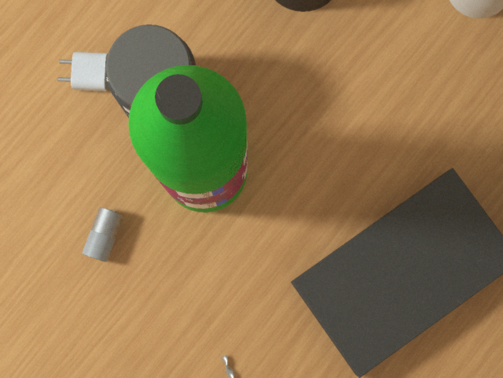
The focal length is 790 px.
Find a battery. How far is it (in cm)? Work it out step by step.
Pixel: (103, 234)
Edge pixels: (94, 257), (112, 209)
Size in pixels = √((112 − 94)² + (257 − 209)²) = 51 px
Real size ≈ 5.0 cm
Distance = focal length × real size / size in pixels = 790 × 5.0 / 51 = 77.5 cm
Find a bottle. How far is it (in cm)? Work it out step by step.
Pixel: (192, 136)
Edge pixels: (131, 140), (246, 137)
Size in pixels = √((246 − 131)² + (140 − 137)²) = 115 px
Real size ≈ 8.5 cm
Distance = focal length × real size / size in pixels = 790 × 8.5 / 115 = 58.4 cm
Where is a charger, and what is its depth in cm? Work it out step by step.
Pixel: (87, 72)
Edge pixels: (82, 90), (84, 52)
Size in pixels = √((84 − 82)² + (90 − 52)²) = 38 px
Real size ≈ 3.9 cm
Distance = focal length × real size / size in pixels = 790 × 3.9 / 38 = 81.1 cm
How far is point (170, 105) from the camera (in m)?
0.51
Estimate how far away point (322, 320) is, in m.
0.77
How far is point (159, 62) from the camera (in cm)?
71.6
